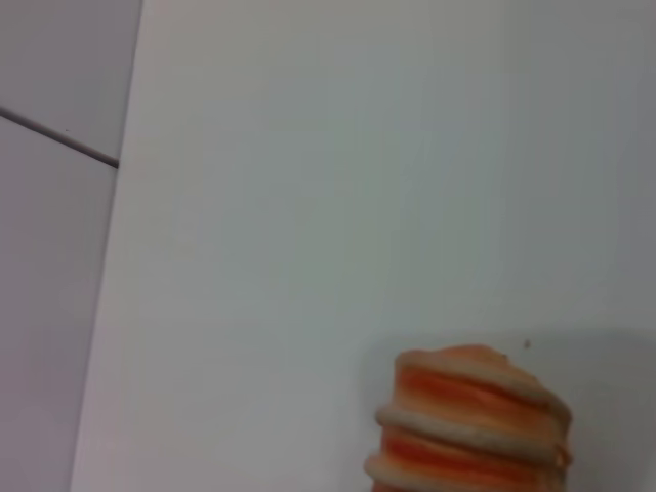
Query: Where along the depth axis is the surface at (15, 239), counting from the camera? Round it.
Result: Roughly 30cm
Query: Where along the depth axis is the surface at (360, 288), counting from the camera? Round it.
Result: Roughly 25cm
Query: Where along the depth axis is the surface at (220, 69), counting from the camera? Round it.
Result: Roughly 32cm
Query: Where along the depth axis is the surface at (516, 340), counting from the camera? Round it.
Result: Roughly 22cm
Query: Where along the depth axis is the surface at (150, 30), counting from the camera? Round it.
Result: Roughly 35cm
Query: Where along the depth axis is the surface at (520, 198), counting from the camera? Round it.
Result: Roughly 23cm
